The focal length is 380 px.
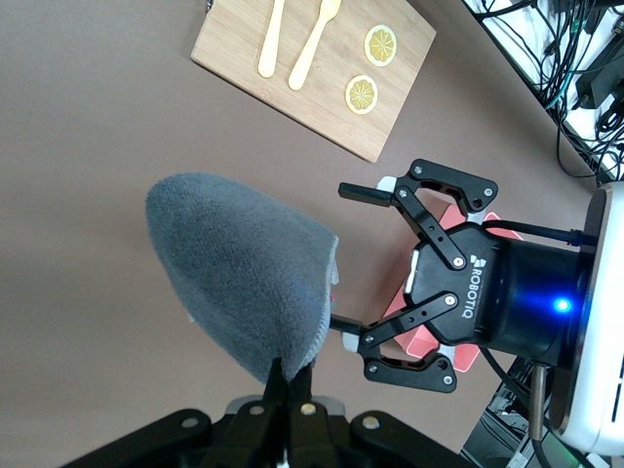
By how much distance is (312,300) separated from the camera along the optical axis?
0.152 metres

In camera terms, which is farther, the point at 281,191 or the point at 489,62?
the point at 489,62

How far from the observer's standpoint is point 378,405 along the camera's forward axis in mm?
935

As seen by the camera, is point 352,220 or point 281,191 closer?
point 281,191

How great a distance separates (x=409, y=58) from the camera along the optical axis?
623 mm

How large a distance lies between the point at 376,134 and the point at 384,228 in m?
0.188

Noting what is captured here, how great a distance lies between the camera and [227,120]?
0.529 m

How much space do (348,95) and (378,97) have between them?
0.059 m

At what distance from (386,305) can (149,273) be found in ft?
1.607

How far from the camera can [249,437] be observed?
10.1 centimetres

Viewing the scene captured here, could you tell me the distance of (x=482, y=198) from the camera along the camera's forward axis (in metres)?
0.254

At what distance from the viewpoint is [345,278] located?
2.414 ft

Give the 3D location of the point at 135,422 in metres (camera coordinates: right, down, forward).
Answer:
(-0.300, 0.307, 0.624)

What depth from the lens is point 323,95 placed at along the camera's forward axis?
0.573 metres

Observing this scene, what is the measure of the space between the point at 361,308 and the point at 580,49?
29.21 inches

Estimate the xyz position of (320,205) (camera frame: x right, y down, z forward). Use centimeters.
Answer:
(0.9, -5.7, 65.0)

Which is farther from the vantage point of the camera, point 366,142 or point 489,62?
point 489,62

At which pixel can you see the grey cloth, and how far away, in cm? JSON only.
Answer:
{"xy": [245, 257], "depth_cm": 16.3}
